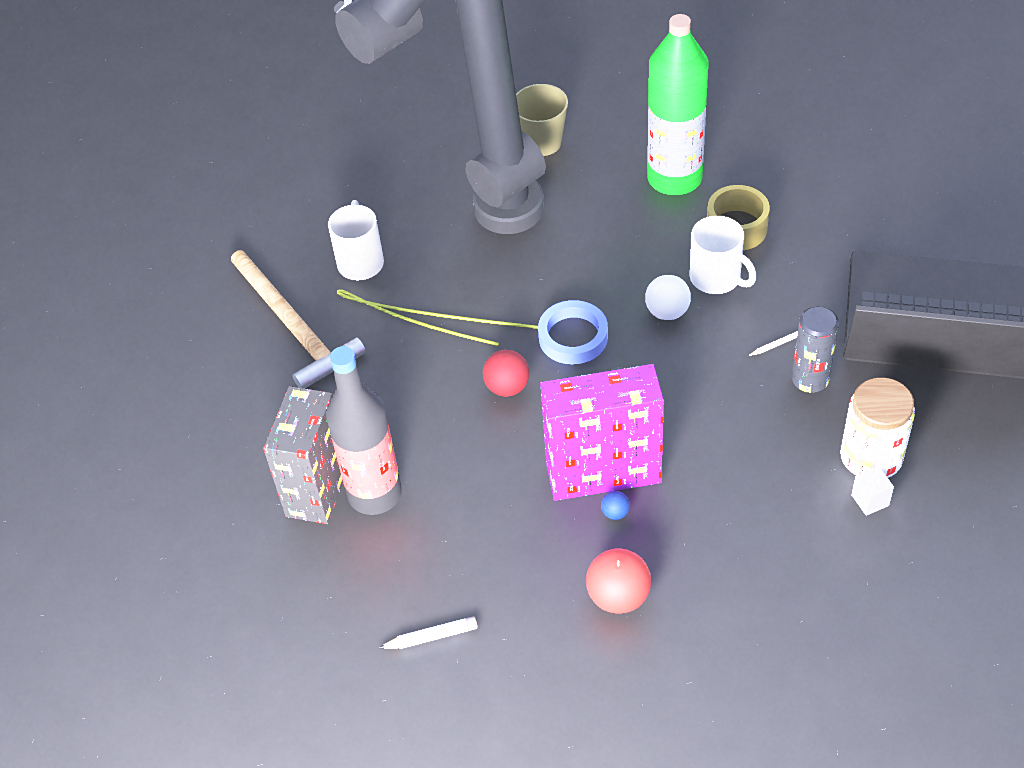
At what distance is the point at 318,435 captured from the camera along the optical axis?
1989mm

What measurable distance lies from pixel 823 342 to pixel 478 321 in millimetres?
518

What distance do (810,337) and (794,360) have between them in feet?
0.26

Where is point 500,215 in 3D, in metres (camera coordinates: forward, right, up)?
(2.376, -0.018, 0.261)

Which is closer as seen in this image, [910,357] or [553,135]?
[910,357]

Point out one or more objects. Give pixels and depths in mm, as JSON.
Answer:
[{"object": "box", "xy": [603, 431], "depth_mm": 1981}, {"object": "jar", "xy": [878, 426], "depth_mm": 1984}]

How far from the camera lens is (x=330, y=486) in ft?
6.81

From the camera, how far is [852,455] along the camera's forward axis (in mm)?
2057

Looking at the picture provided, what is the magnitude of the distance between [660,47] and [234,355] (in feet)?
2.55

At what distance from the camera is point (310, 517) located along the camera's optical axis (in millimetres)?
2085

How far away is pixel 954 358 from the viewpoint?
7.007 feet

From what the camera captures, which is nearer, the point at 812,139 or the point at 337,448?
the point at 337,448

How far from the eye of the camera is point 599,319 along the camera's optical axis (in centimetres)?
225.0

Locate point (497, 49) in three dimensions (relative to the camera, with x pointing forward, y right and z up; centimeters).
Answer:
(215.8, -2.0, 47.1)

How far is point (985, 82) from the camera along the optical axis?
2.54 meters

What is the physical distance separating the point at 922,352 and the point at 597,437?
0.49 m

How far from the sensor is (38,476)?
7.112 ft

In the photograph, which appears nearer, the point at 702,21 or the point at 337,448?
the point at 337,448
